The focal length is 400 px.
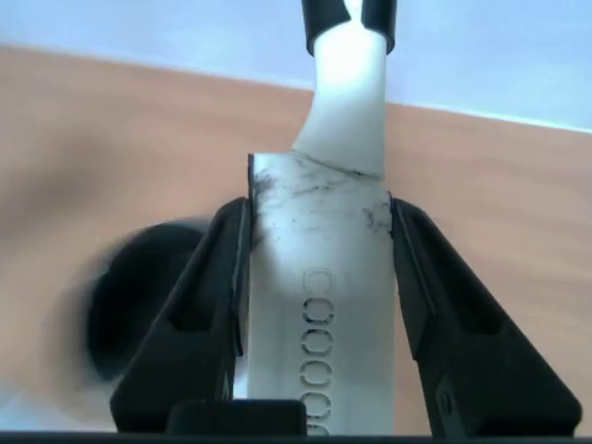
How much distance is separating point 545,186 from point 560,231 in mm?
75

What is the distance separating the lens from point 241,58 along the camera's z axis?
726mm

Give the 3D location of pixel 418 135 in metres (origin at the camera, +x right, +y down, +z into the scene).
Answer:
(0.192, -0.137, 0.630)

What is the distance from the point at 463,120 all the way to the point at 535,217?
0.189 m

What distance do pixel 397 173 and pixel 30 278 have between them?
0.558m

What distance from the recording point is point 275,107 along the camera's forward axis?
72.3 centimetres

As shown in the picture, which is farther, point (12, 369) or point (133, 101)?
point (133, 101)

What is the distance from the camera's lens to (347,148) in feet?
0.420

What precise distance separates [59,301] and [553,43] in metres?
0.732

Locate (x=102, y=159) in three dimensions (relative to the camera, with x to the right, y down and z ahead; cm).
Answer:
(-34.6, -11.1, 70.9)

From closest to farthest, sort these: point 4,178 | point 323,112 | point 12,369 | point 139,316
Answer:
point 323,112, point 139,316, point 12,369, point 4,178

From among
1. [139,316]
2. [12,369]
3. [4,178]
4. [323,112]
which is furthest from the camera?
[4,178]

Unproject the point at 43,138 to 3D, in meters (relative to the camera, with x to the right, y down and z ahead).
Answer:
(-0.491, -0.162, 0.766)

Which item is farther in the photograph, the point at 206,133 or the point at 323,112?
the point at 206,133

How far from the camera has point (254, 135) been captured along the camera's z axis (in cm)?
70.0

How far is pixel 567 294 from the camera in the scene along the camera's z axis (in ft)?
1.570

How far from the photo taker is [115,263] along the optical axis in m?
0.299

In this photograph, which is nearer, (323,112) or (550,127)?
(323,112)

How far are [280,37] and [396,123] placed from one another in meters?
0.238

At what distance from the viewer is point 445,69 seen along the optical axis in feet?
1.936

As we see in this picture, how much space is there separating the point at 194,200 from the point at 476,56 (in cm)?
46.1

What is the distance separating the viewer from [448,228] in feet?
1.790

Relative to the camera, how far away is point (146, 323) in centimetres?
29.2
